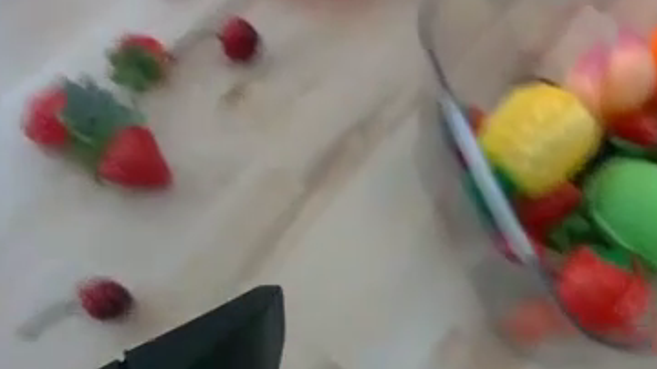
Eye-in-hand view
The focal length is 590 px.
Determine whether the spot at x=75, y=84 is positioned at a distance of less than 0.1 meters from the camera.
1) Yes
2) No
2

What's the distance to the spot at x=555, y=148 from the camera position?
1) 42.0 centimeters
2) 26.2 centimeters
2

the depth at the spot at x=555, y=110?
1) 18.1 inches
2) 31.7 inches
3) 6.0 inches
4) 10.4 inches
4

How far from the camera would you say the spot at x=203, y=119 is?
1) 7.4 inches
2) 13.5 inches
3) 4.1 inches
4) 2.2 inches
2

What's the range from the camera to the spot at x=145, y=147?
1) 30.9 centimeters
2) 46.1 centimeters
1

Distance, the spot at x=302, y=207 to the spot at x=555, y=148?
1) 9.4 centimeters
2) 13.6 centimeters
2

